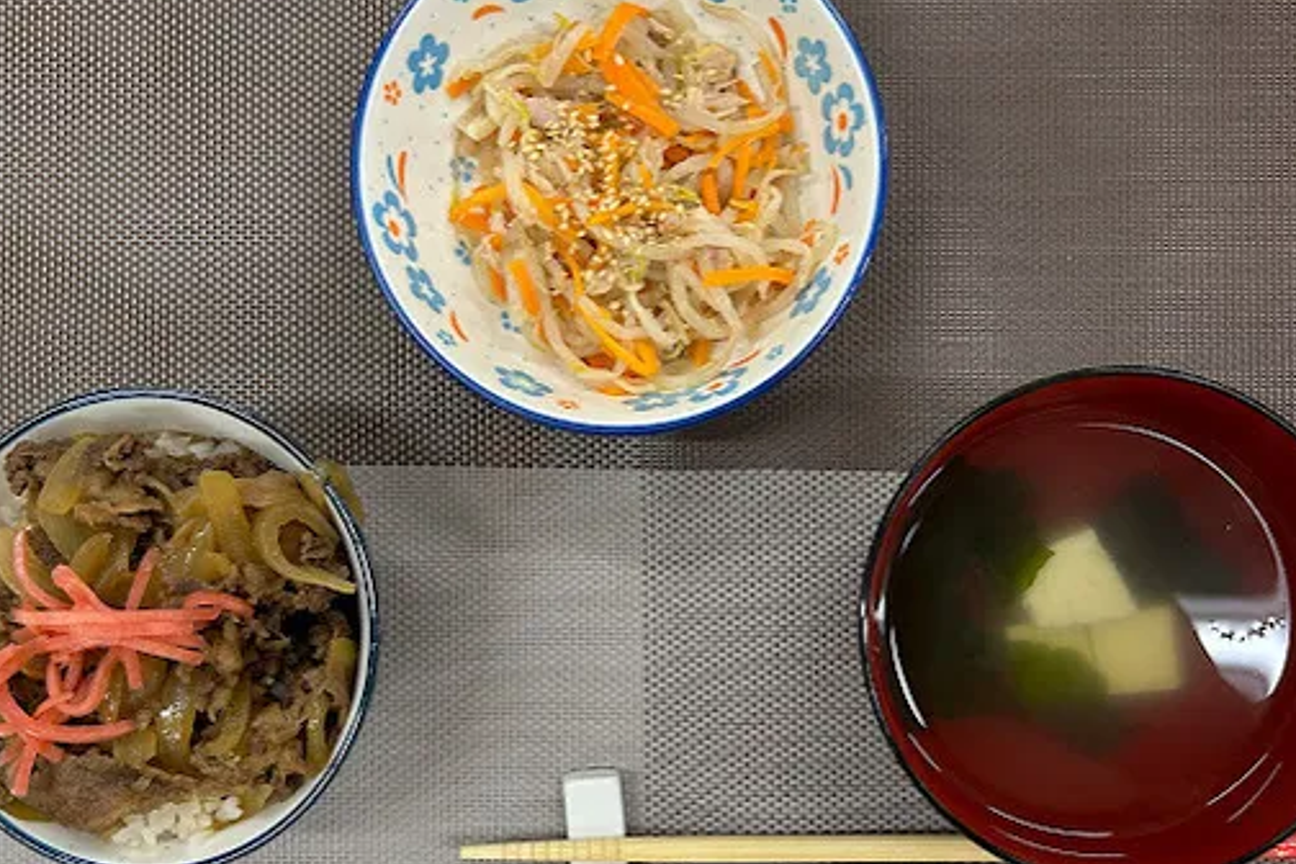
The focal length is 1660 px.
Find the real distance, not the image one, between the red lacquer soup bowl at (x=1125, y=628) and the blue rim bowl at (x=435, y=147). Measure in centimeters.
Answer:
21.0 centimeters.
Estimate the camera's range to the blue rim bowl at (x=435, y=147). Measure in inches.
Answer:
16.8 inches.
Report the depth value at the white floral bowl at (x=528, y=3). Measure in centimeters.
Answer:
42.5 centimeters.
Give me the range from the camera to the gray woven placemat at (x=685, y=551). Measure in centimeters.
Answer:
45.0 centimeters.
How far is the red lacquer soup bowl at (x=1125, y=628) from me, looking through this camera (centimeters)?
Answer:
40.2 centimeters.
